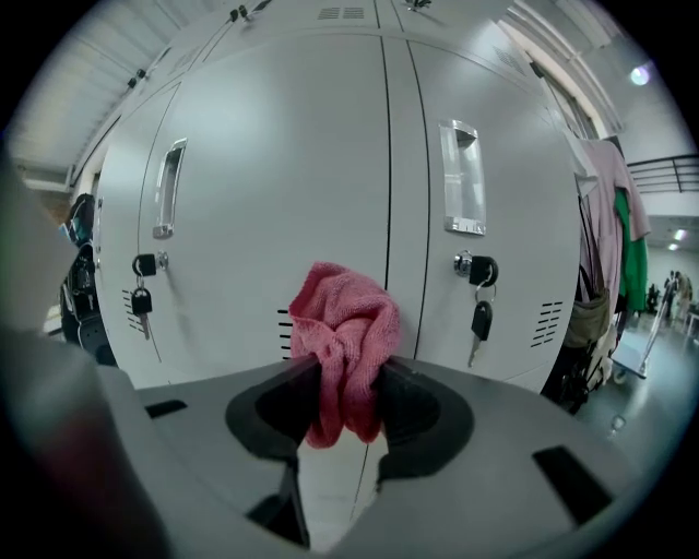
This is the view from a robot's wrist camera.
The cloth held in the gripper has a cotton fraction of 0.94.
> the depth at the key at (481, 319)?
10.0 centimeters
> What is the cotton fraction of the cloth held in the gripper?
0.94
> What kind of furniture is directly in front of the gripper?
Metal lockers
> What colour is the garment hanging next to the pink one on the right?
Green
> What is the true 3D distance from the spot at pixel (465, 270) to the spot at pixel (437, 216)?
4.9 centimeters
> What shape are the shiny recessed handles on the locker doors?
They are upright rectangles, taller than they are wide.
